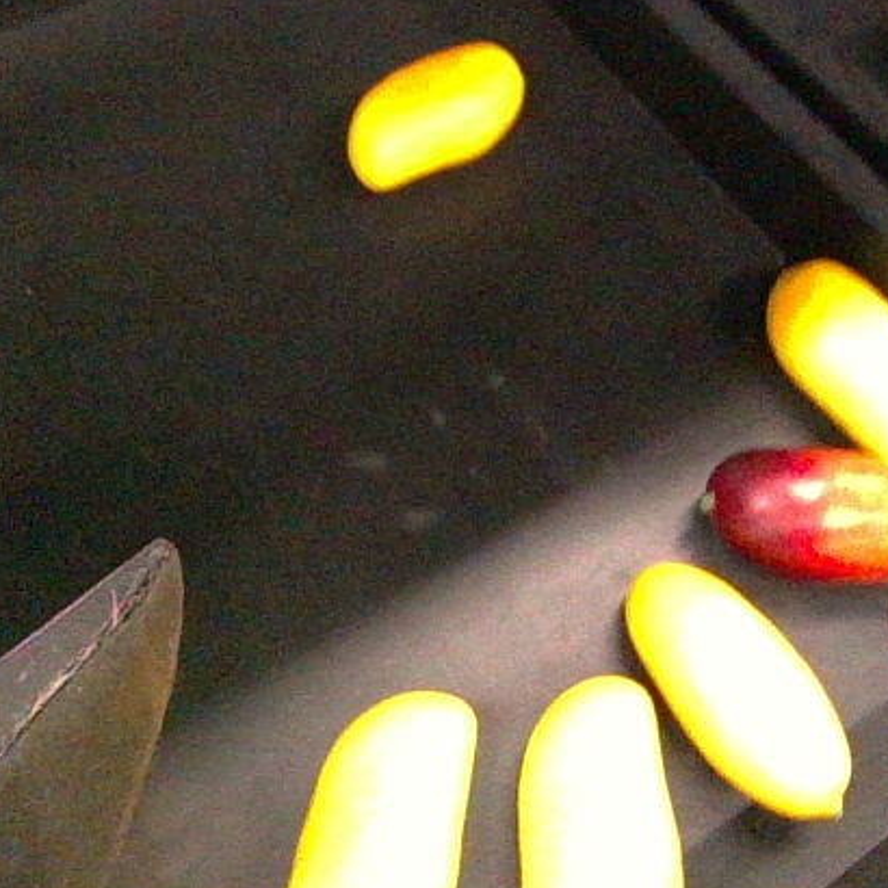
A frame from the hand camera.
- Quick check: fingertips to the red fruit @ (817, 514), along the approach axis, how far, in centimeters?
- About 23.9 cm.
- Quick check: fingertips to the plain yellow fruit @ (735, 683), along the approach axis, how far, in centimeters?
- About 17.0 cm.
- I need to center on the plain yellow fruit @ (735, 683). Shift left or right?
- Right.
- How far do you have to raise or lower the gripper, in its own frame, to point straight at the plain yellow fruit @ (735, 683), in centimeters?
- 21.5 cm down.
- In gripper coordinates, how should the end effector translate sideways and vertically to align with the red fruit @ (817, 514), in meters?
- 0.155 m right / 0.181 m down.
